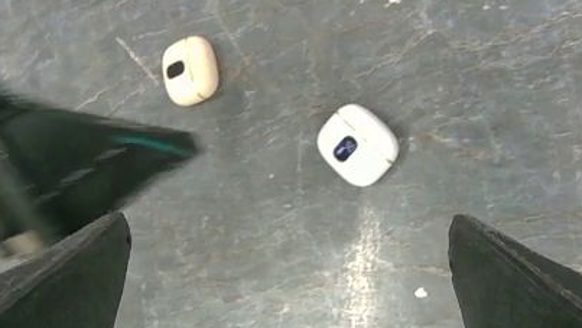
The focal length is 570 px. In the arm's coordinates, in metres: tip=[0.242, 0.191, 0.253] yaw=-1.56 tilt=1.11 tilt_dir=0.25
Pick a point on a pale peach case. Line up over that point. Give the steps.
Pale peach case: pixel (189, 70)
Spot straight below the gripper: (453, 245)
Offset right in the image ≈ -0.188 m
Offset up in the image ≈ 0.138 m
Image right, in the arm's axes = (cos(yaw), sin(yaw)) = (cos(-1.56), sin(-1.56)) = (0.011, -1.000)
Image up, in the arm's axes = (-sin(yaw), cos(yaw)) = (1.000, 0.011)
Move = offset right · image right + offset up · image up = -0.188 · (0.011, -1.000) + 0.138 · (1.000, 0.011) = (0.136, 0.190) m
Target = tip + move = (0.242, 0.191) + (0.136, 0.190) = (0.378, 0.381) m
Length of the move = √(0.136² + 0.190²) = 0.234 m
Already lined up (within 0.02 m)? 0.234 ≥ 0.02, so no
